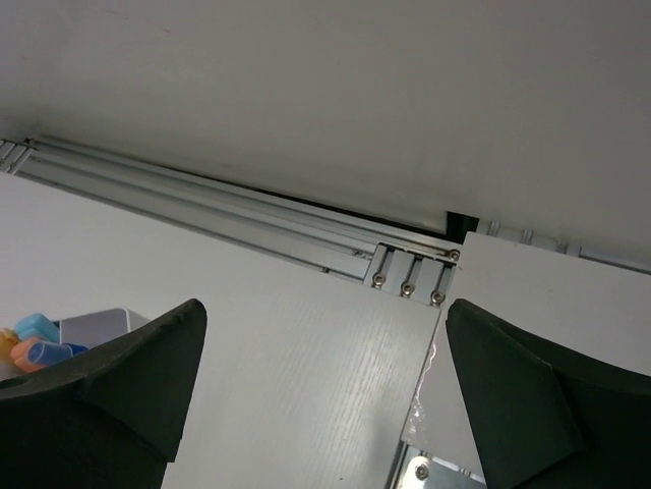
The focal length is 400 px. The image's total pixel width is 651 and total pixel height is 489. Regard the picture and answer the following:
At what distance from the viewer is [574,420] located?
0.238 ft

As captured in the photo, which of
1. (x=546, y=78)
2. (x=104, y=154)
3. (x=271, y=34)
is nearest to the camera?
(x=546, y=78)

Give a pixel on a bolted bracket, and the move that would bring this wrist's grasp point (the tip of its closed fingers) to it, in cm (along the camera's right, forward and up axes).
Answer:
[407, 275], offset (7.7, 24.1, -0.4)

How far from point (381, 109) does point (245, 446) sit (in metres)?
0.300

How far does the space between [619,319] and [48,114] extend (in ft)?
2.371

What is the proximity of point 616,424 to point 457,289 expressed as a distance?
11.78 inches

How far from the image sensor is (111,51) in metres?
0.375

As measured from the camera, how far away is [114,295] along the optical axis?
1.440 feet

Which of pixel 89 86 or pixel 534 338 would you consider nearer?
pixel 534 338

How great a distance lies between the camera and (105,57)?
1.273 feet

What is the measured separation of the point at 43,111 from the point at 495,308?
2.104 feet

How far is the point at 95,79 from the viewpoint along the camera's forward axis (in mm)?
432

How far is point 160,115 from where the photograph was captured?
44.8cm

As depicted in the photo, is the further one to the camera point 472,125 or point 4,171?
point 4,171

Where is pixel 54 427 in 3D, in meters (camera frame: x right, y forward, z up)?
(-0.047, 0.067, -0.030)

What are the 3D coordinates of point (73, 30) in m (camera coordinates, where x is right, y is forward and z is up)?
(-0.238, 0.367, 0.201)

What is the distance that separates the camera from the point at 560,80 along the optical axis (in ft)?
0.766

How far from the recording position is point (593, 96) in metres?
0.234
